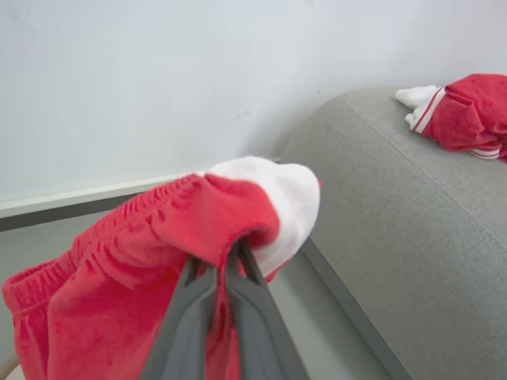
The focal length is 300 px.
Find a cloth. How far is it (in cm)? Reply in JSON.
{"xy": [488, 115], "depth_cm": 37.8}
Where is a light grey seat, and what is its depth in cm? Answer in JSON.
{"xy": [463, 239], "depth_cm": 38.1}
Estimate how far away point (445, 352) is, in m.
0.405
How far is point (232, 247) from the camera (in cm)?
9.4
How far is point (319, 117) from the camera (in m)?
0.546
